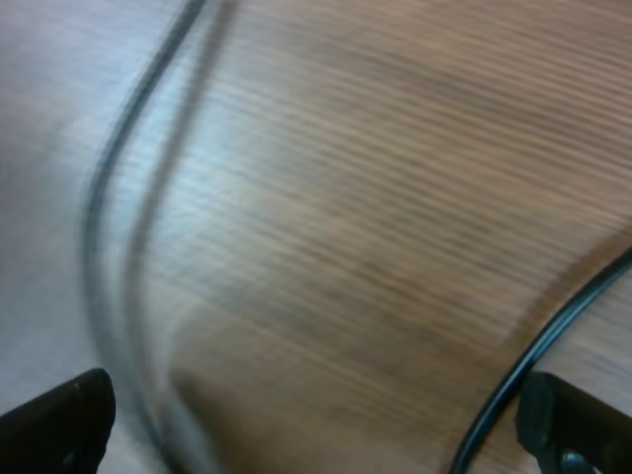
- depth from camera for the spot at (331, 49)
Roughly is fine. Use a full sentence.
- The z-distance from the camera to the spot at (331, 49) is 0.11m.
- Tell me the distance between the spot at (537, 145) and the spot at (204, 30). Roughly is fine. Use a full sentence.
- The real-world distance between the spot at (537, 145) and the spot at (204, 30) is approximately 0.09m.
- depth from camera for the spot at (532, 316)
Roughly is fine. Use a full sentence.
- From the lens, the spot at (532, 316) is about 0.10m away.
- From the camera, how far is the spot at (386, 191)? Roughly is fine. Use a full sentence.
- The camera depth at the spot at (386, 191) is 0.11m.
- What's the distance from my viewpoint to the spot at (537, 145)? Roughly is fine. Use a full sentence.
- The distance between the lens and the spot at (537, 145) is 0.10m.
- Give me the range from the camera to the spot at (431, 385). Roughly is fine. Use a full sentence.
- The spot at (431, 385) appears at a camera distance of 0.10m.
- Could you work out the distance between the spot at (386, 191) and the spot at (532, 316)? Roughly is fine. Use a full sentence.
- The estimated distance from the spot at (532, 316) to the spot at (386, 191) is 0.05m.
